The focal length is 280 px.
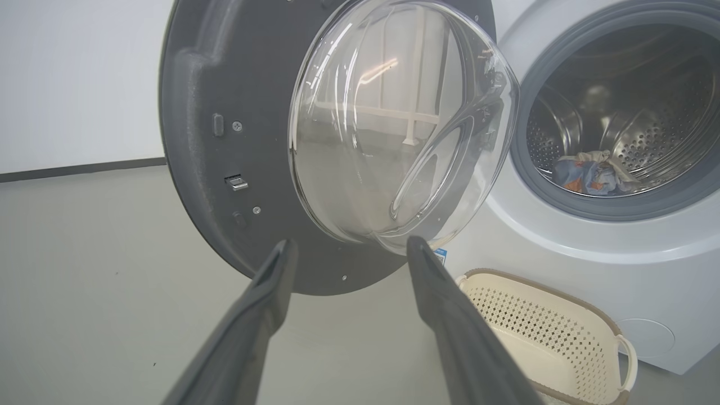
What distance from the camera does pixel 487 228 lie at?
0.566 metres

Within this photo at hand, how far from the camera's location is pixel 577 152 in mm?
610

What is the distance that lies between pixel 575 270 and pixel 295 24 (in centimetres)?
61.0

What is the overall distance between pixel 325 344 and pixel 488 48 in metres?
0.596

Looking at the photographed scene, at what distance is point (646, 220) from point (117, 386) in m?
1.006

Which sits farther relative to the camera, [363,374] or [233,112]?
[363,374]

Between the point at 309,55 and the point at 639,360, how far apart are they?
0.820 m

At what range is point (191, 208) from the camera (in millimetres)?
217

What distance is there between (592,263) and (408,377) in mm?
400

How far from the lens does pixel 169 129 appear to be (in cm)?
19.2

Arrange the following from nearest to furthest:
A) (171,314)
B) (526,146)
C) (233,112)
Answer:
(233,112)
(526,146)
(171,314)

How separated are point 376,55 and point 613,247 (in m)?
0.539

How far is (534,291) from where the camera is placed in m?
0.548

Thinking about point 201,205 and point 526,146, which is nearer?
point 201,205

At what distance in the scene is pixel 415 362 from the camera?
547 mm

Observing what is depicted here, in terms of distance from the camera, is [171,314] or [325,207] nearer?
[325,207]

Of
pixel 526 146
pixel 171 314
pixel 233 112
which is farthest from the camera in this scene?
pixel 171 314

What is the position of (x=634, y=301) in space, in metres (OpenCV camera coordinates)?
(0.499, 0.190, 0.470)

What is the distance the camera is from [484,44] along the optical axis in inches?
11.07

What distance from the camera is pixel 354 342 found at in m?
0.586

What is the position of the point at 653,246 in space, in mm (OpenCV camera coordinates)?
(494, 84, 435)

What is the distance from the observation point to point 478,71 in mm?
302

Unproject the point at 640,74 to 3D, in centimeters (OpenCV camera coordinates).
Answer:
(60.7, -26.3, 55.4)
